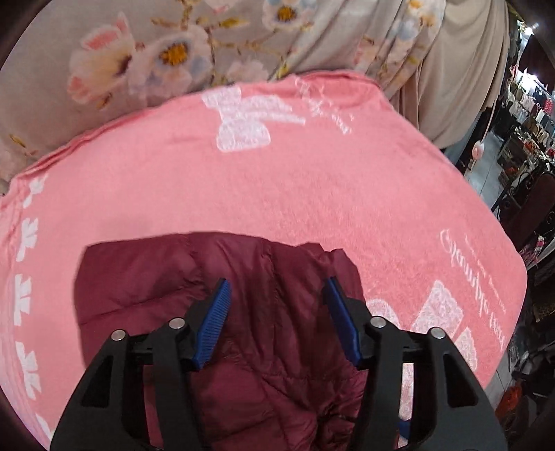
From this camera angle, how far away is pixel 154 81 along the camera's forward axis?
1.178ft

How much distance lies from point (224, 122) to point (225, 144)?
8.0 centimetres

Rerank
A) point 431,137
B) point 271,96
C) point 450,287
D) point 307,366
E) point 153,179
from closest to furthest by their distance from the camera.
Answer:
point 307,366 → point 450,287 → point 153,179 → point 271,96 → point 431,137

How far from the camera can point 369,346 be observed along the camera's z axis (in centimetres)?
6.2

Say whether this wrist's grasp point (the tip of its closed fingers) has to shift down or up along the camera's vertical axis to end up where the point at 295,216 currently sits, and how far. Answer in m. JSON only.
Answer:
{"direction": "up", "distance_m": 0.048}

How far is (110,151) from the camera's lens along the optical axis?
33.4cm

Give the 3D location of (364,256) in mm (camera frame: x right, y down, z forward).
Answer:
(122, 44, 279)

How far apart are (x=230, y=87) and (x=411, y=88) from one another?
2.196 ft

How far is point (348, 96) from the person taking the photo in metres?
0.556

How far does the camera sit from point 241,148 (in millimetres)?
380

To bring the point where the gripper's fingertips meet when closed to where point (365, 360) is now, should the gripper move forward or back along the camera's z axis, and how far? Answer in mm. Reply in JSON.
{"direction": "back", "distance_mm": 73}

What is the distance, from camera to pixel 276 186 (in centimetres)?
33.9

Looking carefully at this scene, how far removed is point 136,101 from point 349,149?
52.3cm

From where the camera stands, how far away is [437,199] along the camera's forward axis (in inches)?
14.31

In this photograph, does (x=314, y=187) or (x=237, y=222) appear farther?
(x=314, y=187)

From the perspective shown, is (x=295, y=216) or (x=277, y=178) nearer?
(x=295, y=216)

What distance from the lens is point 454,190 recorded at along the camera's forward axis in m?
0.393

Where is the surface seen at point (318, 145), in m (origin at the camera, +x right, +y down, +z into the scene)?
(0.084, -0.163, 0.408)

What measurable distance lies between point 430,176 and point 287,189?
365 millimetres

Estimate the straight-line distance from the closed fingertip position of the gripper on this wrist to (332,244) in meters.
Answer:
0.174

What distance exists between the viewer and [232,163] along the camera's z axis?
1.181 ft

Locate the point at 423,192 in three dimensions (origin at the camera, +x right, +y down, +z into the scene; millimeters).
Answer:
(308, -68, 369)

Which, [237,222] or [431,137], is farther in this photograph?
[431,137]

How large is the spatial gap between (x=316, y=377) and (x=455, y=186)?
0.559 m

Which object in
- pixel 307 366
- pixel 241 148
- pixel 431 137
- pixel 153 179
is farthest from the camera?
pixel 431 137

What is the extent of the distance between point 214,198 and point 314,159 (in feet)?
0.642

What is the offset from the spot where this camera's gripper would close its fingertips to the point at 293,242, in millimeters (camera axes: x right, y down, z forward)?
(22, -12, 155)
